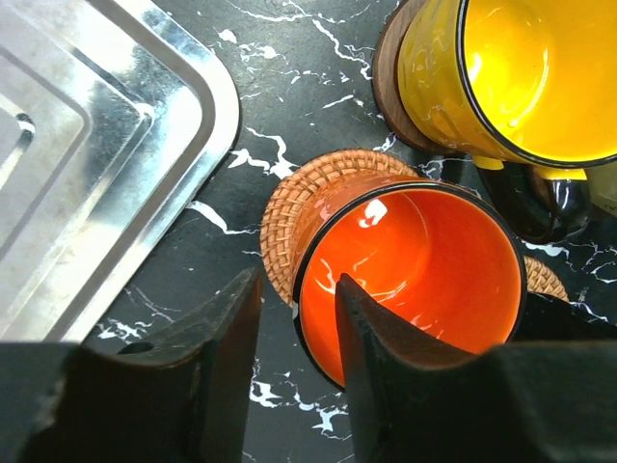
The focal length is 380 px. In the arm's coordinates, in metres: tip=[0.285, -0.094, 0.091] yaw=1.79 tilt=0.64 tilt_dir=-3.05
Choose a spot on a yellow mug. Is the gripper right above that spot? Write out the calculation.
Yellow mug: pixel (506, 79)
Where the gripper would land: (288, 239)
Error right in the picture ~ 0.112 m
Error up in the picture ~ 0.086 m
Picture right, in the arm's axes = (cos(yaw), sin(yaw)) = (cos(1.79), sin(1.79)) = (-0.217, 0.976)
Picture up, in the arm's axes = (-sin(yaw), cos(yaw)) = (-0.976, -0.217)
Move = error right * picture right + error up * picture up = 0.112 * (-0.217, 0.976) + 0.086 * (-0.976, -0.217) = (-0.108, 0.091) m
Target = tip + move = (0.285, -0.094) + (-0.108, 0.091) = (0.177, -0.003) m
Distance to move = sqrt((-0.108)**2 + 0.091**2) = 0.141 m
Lined up (within 0.02 m)? 0.141 >= 0.02, so no
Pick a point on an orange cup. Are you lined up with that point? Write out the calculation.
Orange cup: pixel (427, 248)
Where the gripper would land: (288, 239)
Error right in the picture ~ 0.070 m
Error up in the picture ~ 0.001 m
Picture right, in the arm's axes = (cos(yaw), sin(yaw)) = (cos(1.79), sin(1.79)) = (-0.217, 0.976)
Picture up, in the arm's axes = (-sin(yaw), cos(yaw)) = (-0.976, -0.217)
Move = error right * picture right + error up * picture up = 0.070 * (-0.217, 0.976) + 0.001 * (-0.976, -0.217) = (-0.016, 0.068) m
Target = tip + move = (0.285, -0.094) + (-0.016, 0.068) = (0.269, -0.026) m
Distance to move = sqrt((-0.016)**2 + 0.068**2) = 0.070 m
Lined up (within 0.02 m)? 0.070 >= 0.02, so no
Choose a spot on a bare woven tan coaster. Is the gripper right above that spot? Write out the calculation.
Bare woven tan coaster: pixel (324, 169)
Where the gripper would land: (288, 239)
Error right in the picture ~ 0.021 m
Error up in the picture ~ 0.039 m
Picture right, in the arm's axes = (cos(yaw), sin(yaw)) = (cos(1.79), sin(1.79)) = (-0.217, 0.976)
Picture up, in the arm's axes = (-sin(yaw), cos(yaw)) = (-0.976, -0.217)
Move = error right * picture right + error up * picture up = 0.021 * (-0.217, 0.976) + 0.039 * (-0.976, -0.217) = (-0.043, 0.012) m
Target = tip + move = (0.285, -0.094) + (-0.043, 0.012) = (0.242, -0.082) m
Distance to move = sqrt((-0.043)**2 + 0.012**2) = 0.045 m
Lined up (within 0.02 m)? 0.045 >= 0.02, so no
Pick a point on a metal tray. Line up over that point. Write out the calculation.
Metal tray: pixel (120, 111)
Where the gripper would land: (288, 239)
Error right in the picture ~ -0.087 m
Error up in the picture ~ 0.071 m
Picture right, in the arm's axes = (cos(yaw), sin(yaw)) = (cos(1.79), sin(1.79)) = (-0.217, 0.976)
Picture up, in the arm's axes = (-sin(yaw), cos(yaw)) = (-0.976, -0.217)
Move = error right * picture right + error up * picture up = -0.087 * (-0.217, 0.976) + 0.071 * (-0.976, -0.217) = (-0.050, -0.100) m
Target = tip + move = (0.285, -0.094) + (-0.050, -0.100) = (0.235, -0.194) m
Distance to move = sqrt((-0.050)**2 + (-0.100)**2) = 0.112 m
Already lined up (within 0.02 m)? 0.112 >= 0.02, so no
